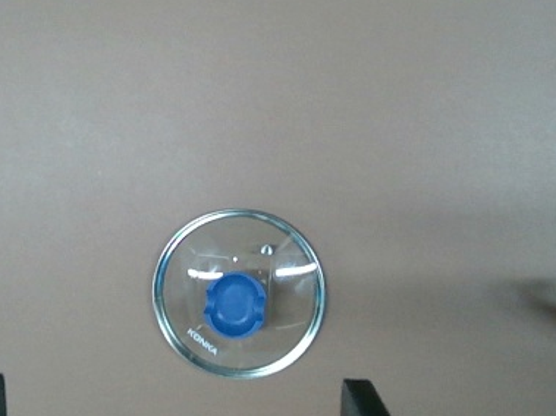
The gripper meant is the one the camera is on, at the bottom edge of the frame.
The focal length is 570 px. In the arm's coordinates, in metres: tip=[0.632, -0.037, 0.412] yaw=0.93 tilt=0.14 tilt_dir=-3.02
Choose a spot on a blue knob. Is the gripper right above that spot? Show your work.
Blue knob: pixel (236, 299)
Where the gripper would land: (240, 262)
Error right in the image ≈ -0.002 m
Error up in the image ≈ -0.029 m
Image right, in the arm's axes = (cos(yaw), sin(yaw)) = (cos(0.93), sin(0.93)) = (0.598, 0.802)
Image up, in the arm's axes = (-sin(yaw), cos(yaw)) = (-0.802, 0.598)
Move = error right · image right + error up · image up = -0.002 · (0.598, 0.802) + (-0.029) · (-0.802, 0.598) = (0.022, -0.019) m
New position = tip + move = (0.632, -0.037) + (0.022, -0.019) = (0.654, -0.056) m
Length of the move = √(0.022² + (-0.019)²) = 0.029 m
Lined up (within 0.02 m)? 0.029 ≥ 0.02, so no
